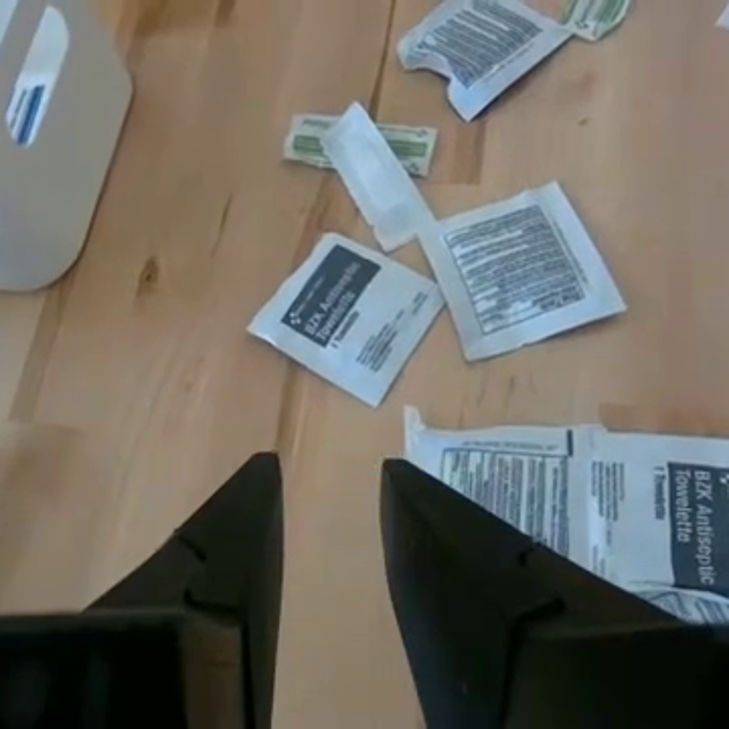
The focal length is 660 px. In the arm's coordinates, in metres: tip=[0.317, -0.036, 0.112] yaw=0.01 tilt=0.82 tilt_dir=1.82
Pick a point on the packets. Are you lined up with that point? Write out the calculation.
Packets: at (677, 509)
Going straight down, the gripper lands at: (394, 573)
Error right in the image: about 0.082 m
Error up in the image: about 0.013 m
Image right, in the arm's axes = (cos(yaw), sin(yaw)) = (cos(0.01), sin(0.01)) = (1.000, 0.010)
Image up, in the arm's axes = (-sin(yaw), cos(yaw)) = (-0.010, 1.000)
Move = error right * image right + error up * image up = 0.082 * (1.000, 0.010) + 0.013 * (-0.010, 1.000) = (0.082, 0.014) m
Goal = tip + move = (0.317, -0.036) + (0.082, 0.014) = (0.399, -0.022) m
Distance to move = sqrt(0.082^2 + 0.014^2) = 0.083 m
Lined up (within 0.02 m)? 0.083 >= 0.02, so no
